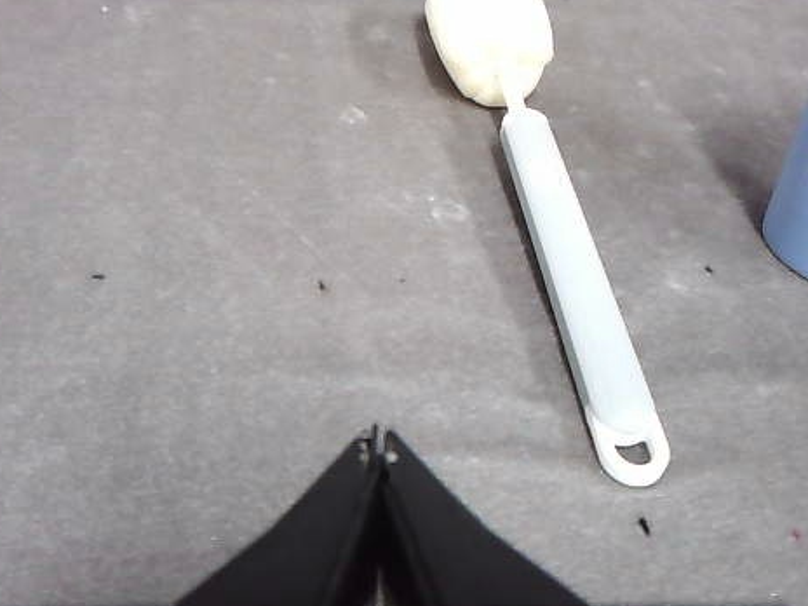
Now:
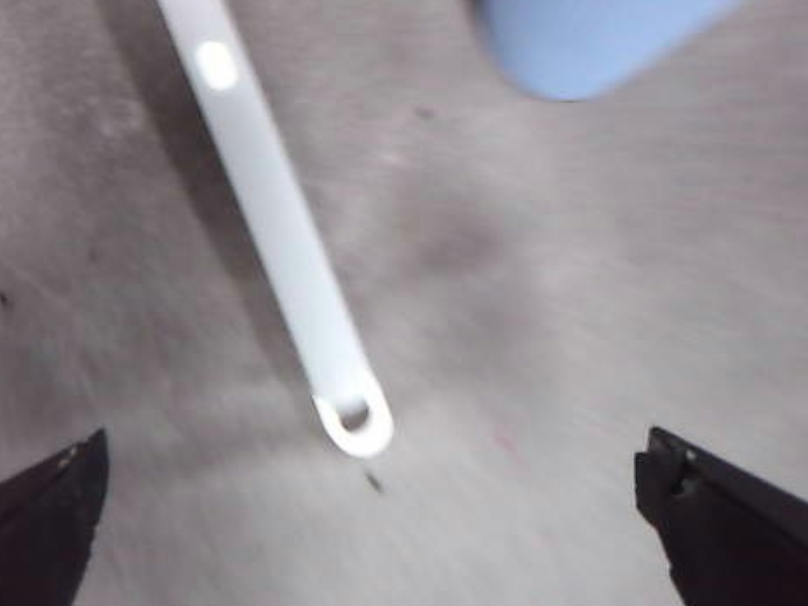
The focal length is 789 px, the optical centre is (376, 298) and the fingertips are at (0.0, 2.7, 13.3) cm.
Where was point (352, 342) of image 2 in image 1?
[636, 385]
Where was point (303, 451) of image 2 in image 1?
[569, 470]
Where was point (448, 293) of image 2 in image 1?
[730, 392]
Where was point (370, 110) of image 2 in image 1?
[658, 255]
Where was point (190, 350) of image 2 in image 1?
[471, 361]
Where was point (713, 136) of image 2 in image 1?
out of view
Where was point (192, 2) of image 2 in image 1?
[532, 145]
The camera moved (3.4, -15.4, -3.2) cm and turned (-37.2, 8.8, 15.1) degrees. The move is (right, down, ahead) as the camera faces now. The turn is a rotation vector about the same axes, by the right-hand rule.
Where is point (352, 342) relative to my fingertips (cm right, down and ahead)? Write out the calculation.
In image 1: (636, 385)
Lens distortion: small
Without the rotation = (636, 385) rotated by (37.2, -8.8, -15.1) degrees = (478, -232)
Shift in y = -232 − 342 = -574 px
Pixels from centre = -232 − 298 = -530 px
Depth = (focal length × move down − pixels from centre × move ahead) ÷ shift = (789 × (-15.4) − (-530) × (-3.2)) ÷ (-574) = (-12150.6 − 1696) ÷ (-574) = -13846.6 ÷ (-574) = 24.1 cm
Right of the camera = (x − centre x) × depth ÷ focal length = (352 − 376) × 24.1 ÷ 789 = -0.7 cm
Down from the camera = (y − centre y) × depth ÷ focal length = (342 − 298) × 24.1 ÷ 789 = 1.3 cm
From the fingertips = (right, down, depth) − fingertips = (-0.7, 1.3, 24.1) − (0.0, 2.7, 13.3) = (-0.7, -1.4, 10.8) cm
Is that point where the fingertips would close? no
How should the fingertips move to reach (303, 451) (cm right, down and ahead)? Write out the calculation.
In image 1: (569, 470)
Lens distortion: small
Without the rotation = (569, 470) rotated by (37.2, -8.8, -15.1) degrees = (421, -107)
Shift in y = -107 − 451 = -558 px
Pixels from centre = -107 − 298 = -405 px
Depth = (focal length × move down − pixels from centre × move ahead) ÷ shift = (789 × (-15.4) − (-405) × (-3.2)) ÷ (-558) = (-12150.6 − 1296) ÷ (-558) = -13446.6 ÷ (-558) = 24.1 cm
Right of the camera = (x − centre x) × depth ÷ focal length = (303 − 376) × 24.1 ÷ 789 = -2.2 cm
Down from the camera = (y − centre y) × depth ÷ focal length = (451 − 298) × 24.1 ÷ 789 = 4.7 cm
From the fingertips = (right, down, depth) − fingertips = (-2.2, 4.7, 24.1) − (0.0, 2.7, 13.3) = (-2.2, 2.0, 10.8) cm
Is that point where the fingertips would close? no
